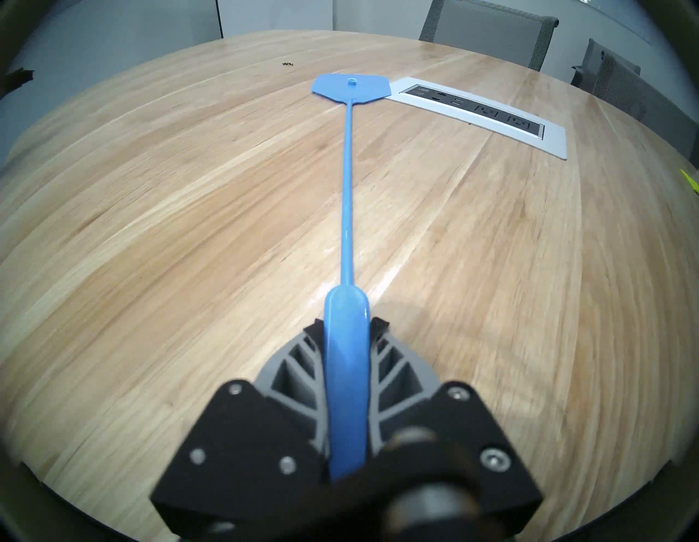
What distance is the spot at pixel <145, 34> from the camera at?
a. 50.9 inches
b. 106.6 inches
a

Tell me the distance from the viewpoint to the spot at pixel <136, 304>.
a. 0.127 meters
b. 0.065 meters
a

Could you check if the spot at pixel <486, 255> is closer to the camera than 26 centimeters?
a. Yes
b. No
a

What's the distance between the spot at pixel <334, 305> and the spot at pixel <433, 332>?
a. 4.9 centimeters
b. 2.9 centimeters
a

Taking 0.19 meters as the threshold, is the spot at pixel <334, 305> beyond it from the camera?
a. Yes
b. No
b

